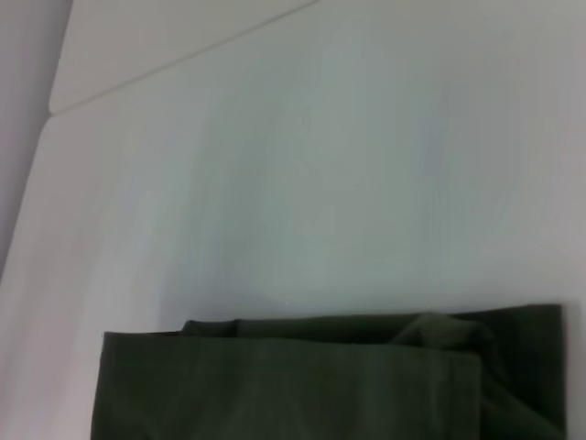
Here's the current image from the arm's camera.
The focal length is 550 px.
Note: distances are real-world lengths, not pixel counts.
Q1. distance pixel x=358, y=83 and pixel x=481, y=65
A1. 0.082 m

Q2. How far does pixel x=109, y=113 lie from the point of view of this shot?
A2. 0.590 m

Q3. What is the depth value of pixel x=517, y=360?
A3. 0.231 m

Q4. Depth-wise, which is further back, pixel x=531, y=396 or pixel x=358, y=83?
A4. pixel x=358, y=83

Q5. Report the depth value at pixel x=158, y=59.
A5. 0.547 m

